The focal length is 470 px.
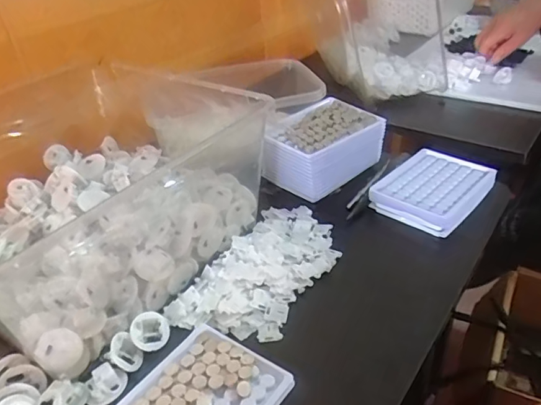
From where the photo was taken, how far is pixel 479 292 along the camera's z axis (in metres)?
0.927

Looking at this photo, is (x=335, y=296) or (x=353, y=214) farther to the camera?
(x=353, y=214)

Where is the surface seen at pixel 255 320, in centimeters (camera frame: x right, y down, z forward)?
(-1.3, 10.6, 42.4)

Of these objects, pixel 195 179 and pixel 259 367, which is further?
pixel 195 179

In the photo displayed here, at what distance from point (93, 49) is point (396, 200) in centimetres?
42.9

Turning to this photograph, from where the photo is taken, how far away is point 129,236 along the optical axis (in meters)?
0.443

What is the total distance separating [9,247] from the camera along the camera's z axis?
47.2 centimetres

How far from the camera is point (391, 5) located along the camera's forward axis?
3.594 feet

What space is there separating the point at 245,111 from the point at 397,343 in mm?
272

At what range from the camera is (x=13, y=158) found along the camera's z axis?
0.587 m

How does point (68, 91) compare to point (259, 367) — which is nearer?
point (259, 367)

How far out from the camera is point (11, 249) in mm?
472

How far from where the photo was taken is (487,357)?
0.581m

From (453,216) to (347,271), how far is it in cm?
13.1

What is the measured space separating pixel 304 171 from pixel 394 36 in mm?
667

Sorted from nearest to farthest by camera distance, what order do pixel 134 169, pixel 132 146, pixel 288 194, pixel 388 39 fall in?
pixel 134 169 < pixel 288 194 < pixel 132 146 < pixel 388 39

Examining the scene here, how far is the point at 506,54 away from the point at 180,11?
60.3 cm

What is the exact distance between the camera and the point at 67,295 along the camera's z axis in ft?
1.379

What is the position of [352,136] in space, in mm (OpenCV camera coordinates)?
(97, -78, 556)

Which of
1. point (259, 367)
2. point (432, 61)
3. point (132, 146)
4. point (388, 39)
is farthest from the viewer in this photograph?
point (388, 39)

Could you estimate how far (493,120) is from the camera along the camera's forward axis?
2.447 feet

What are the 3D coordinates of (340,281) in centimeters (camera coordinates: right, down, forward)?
(7.0, 7.8, 46.2)

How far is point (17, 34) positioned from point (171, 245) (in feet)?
1.050
